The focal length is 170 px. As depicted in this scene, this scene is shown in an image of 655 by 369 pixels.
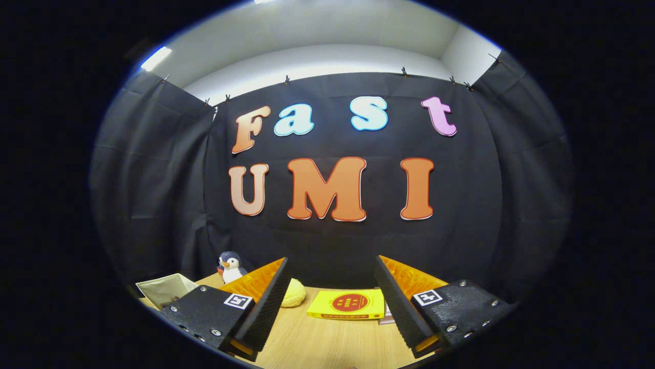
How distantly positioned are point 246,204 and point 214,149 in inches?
23.54

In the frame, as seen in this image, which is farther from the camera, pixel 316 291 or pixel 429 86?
pixel 429 86

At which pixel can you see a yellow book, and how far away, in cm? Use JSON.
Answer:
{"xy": [348, 304], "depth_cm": 45.6}

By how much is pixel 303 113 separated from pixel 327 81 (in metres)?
0.32

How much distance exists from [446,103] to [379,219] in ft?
2.85

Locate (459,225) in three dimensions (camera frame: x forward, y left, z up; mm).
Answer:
(631, -617, -188)

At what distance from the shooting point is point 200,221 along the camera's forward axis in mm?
897

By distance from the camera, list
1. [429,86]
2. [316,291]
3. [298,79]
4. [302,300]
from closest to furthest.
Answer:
[302,300]
[316,291]
[429,86]
[298,79]

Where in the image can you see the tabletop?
(327,343)

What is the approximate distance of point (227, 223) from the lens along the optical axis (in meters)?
0.93

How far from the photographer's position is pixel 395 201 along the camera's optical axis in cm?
70.7

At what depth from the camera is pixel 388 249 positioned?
27.21 inches

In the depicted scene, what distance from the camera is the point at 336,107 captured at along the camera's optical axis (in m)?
0.81

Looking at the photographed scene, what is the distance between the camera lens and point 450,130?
2.219 feet

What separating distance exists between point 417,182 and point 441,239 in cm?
33.3

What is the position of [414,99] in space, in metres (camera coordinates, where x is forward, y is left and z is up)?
(0.726, -0.460, 0.593)

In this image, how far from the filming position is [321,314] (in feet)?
1.36

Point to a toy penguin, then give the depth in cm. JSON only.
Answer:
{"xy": [231, 266], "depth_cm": 57.2}

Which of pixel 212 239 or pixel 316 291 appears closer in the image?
pixel 316 291

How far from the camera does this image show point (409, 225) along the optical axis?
2.244ft
